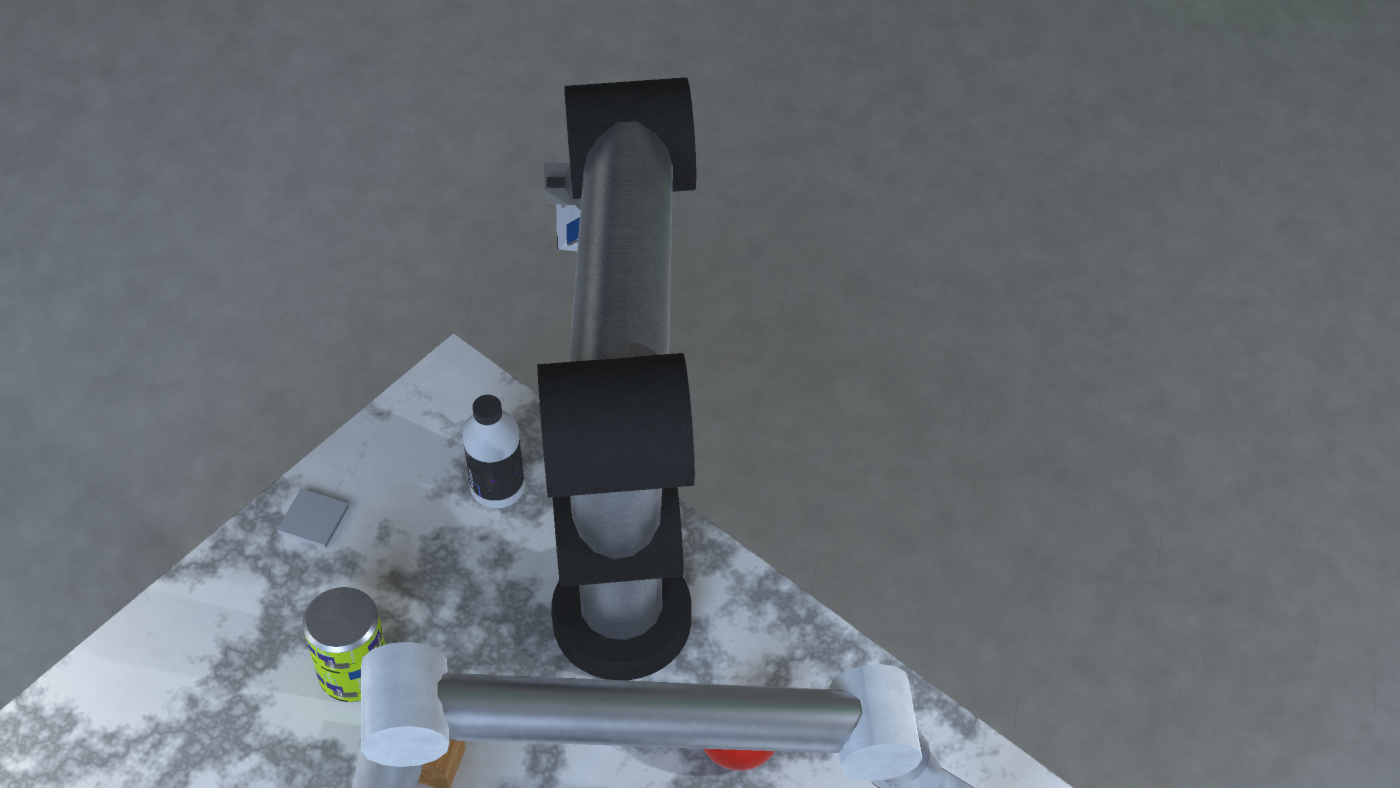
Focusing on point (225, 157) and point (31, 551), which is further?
point (225, 157)

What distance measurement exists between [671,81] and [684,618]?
0.544 metres

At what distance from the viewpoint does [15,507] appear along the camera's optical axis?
10.082 feet

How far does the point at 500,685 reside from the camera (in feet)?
5.268

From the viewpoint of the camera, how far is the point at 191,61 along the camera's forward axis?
11.898 ft

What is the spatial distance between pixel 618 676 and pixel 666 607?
0.086 metres

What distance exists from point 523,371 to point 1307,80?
58.14 inches

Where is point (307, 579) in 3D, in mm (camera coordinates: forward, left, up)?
(2182, 413, -195)

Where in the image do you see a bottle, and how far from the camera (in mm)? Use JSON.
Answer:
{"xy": [493, 454], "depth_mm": 2154}

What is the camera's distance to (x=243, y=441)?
10.318 feet

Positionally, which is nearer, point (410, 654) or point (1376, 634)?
point (410, 654)

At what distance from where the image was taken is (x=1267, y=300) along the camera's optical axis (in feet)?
10.872

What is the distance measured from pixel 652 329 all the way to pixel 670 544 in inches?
11.70

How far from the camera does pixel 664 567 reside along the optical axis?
1973mm

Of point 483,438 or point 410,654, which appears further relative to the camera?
point 483,438

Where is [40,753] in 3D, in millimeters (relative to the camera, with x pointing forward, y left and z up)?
(2061, 656, -358)

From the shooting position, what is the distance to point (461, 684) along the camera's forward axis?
1597 mm

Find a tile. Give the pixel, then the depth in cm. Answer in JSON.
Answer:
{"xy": [313, 518], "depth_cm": 221.9}

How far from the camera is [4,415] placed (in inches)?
124.91
